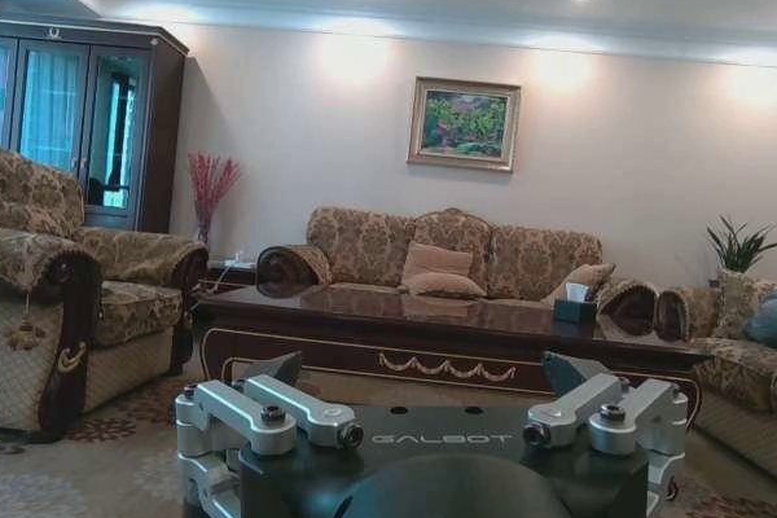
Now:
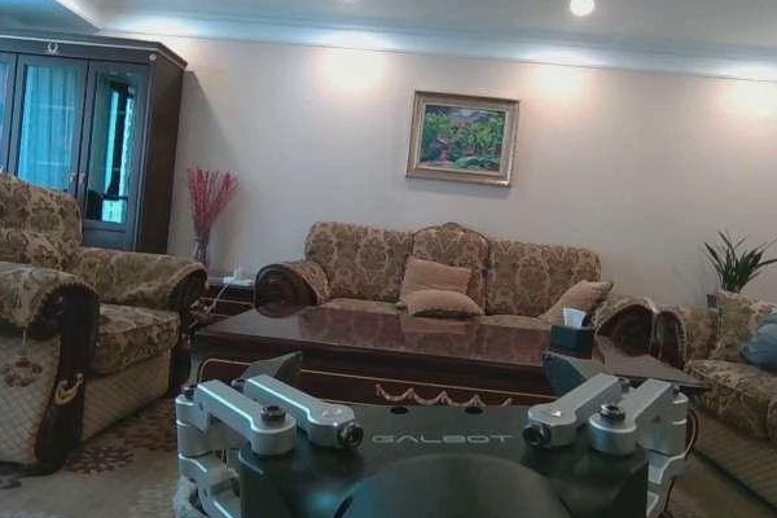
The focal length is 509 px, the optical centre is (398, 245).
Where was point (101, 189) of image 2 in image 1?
[103, 176]
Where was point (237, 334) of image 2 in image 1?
[239, 303]
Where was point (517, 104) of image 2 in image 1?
[518, 90]
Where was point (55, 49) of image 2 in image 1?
[56, 34]
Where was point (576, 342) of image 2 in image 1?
[579, 317]
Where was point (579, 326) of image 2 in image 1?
[582, 301]
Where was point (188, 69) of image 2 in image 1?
[190, 55]
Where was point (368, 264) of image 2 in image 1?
[370, 249]
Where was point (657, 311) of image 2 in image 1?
[659, 291]
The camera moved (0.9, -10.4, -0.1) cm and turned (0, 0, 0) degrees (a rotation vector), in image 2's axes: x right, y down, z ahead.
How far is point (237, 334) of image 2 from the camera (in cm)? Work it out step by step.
Match in image 1: (239, 303)
Lens distortion: small
Without the rotation = (239, 303) rotated by (0, 0, 0) degrees = (239, 303)
Shift in y = 303 - 334 = -31 px
Pixels from centre = 303 - 245 = 58 px
Depth = (focal length · move down - pixels from centre · move ahead) / shift = (509 · (-10.4) - 58 · (-0.1)) / (-31) = (-5293.6 - (-5.8)) / (-31) = -5287.8 / (-31) = 170.6 cm
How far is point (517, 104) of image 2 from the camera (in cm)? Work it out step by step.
Match in image 1: (518, 90)
Lens distortion: small
Without the rotation = (518, 90) rotated by (0, 0, 0) degrees = (518, 90)
Shift in y = 90 - 104 = -14 px
Pixels from centre = 90 - 245 = -155 px
Depth = (focal length · move down - pixels from centre · move ahead) / shift = (509 · (-10.4) - (-155) · (-0.1)) / (-14) = (-5293.6 - 15.5) / (-14) = -5309.1 / (-14) = 379.2 cm
